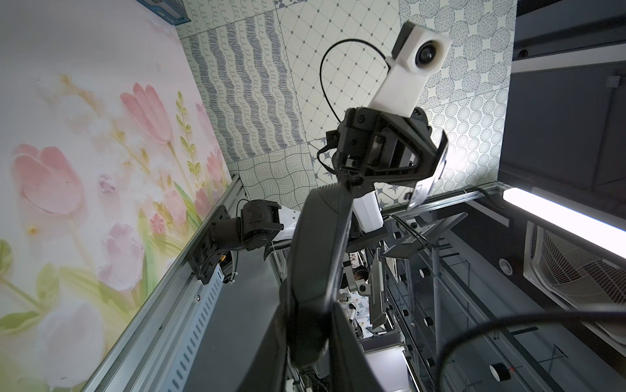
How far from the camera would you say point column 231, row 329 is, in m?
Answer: Maybe 0.477m.
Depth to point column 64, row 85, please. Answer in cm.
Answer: Roughly 25.1cm from the viewpoint.
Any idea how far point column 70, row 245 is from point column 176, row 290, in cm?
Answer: ~16.5cm
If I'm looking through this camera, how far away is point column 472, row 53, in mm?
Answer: Its depth is about 682mm.
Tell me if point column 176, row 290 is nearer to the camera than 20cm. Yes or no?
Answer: no
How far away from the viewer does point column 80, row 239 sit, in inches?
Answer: 9.1in, roughly.
